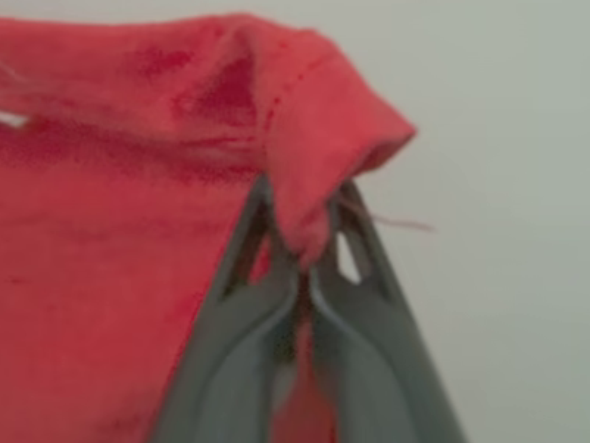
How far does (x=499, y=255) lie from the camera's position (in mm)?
262

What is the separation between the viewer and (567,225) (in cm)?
25.5

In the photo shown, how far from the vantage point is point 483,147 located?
246mm

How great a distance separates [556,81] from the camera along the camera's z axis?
0.235m

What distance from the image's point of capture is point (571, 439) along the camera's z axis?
293 millimetres
